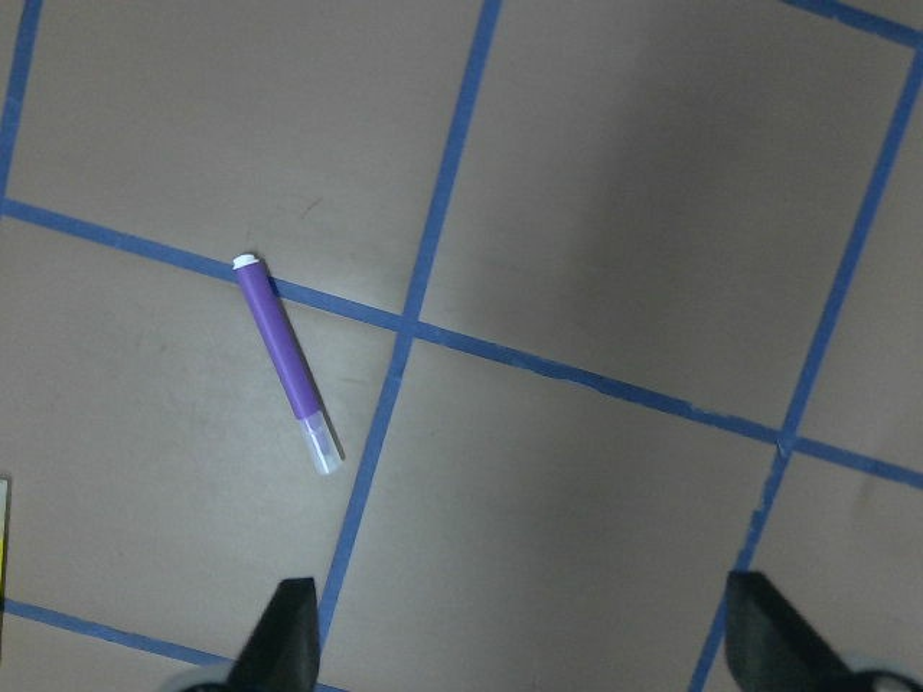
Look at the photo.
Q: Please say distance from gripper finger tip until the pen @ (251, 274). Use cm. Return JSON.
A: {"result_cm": 27.4}
